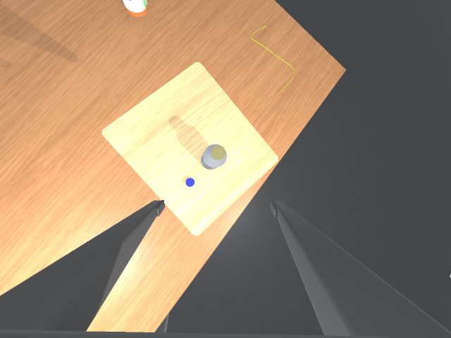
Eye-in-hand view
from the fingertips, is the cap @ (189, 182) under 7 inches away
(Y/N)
N
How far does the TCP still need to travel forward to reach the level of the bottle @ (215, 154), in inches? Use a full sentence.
Measured along the approach axis, the fingertips are short of the bottle @ (215, 154) by 9.4 inches.
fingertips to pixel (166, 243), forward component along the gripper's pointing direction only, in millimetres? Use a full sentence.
Ignoring sideways offset, pixel (166, 243) is ahead of the fingertips along the tool axis by 297 millimetres.
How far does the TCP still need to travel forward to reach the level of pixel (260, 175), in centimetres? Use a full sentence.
Along the tool axis, pixel (260, 175) sits beyond the tool tip by 41.5 centimetres.
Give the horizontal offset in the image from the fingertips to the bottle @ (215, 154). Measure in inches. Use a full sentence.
With respect to the gripper tips, the lateral displacement of the bottle @ (215, 154) is 0.7 inches to the left.
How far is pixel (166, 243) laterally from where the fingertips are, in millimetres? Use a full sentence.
Laterally, pixel (166, 243) lies away from the gripper tips by 163 millimetres to the left.
